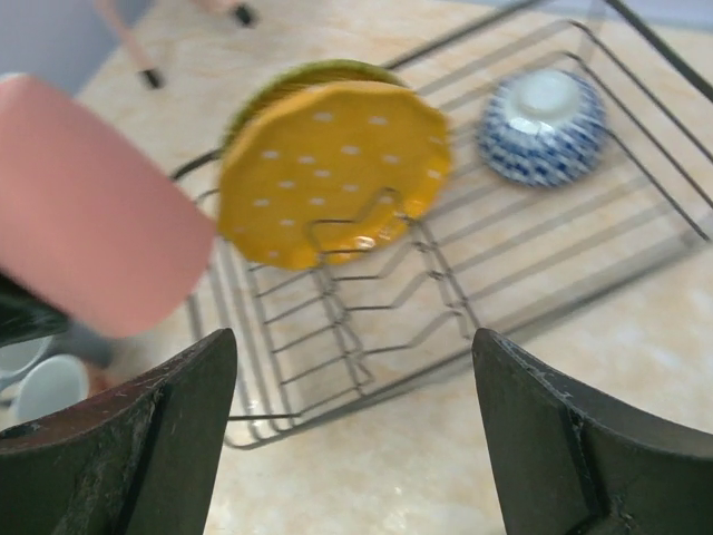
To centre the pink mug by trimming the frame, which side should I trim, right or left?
right
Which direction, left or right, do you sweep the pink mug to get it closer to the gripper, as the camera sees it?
right
